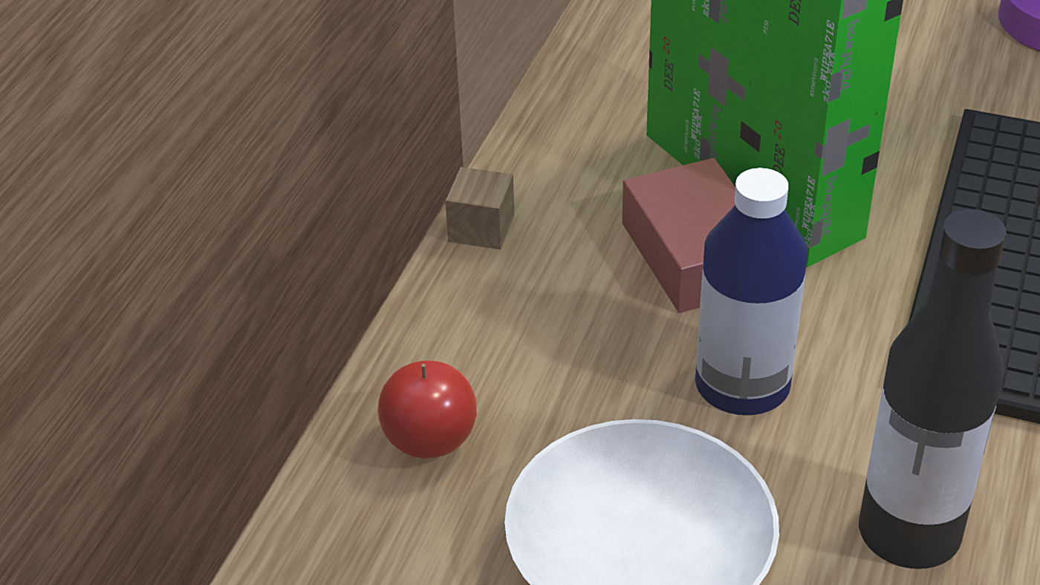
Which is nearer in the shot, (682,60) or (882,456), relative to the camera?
(882,456)

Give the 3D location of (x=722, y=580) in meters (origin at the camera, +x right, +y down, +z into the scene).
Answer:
(0.114, 0.163, 0.926)

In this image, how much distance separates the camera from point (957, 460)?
0.88m

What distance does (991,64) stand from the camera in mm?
1304

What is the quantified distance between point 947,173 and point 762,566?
40.6 centimetres

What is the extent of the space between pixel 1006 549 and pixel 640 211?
334mm

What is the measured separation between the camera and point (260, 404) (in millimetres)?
1408

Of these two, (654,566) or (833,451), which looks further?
(833,451)

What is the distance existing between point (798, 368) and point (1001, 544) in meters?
0.18

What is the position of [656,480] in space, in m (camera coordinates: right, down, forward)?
(0.082, 0.113, 0.982)

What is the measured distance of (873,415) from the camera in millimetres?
1028

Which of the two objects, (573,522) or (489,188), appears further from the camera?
(489,188)

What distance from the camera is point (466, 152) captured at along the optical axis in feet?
7.57

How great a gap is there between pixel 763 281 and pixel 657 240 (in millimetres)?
160

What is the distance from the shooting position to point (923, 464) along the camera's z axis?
0.88 meters

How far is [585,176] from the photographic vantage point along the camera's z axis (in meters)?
1.21

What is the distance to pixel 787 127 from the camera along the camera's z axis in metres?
1.08
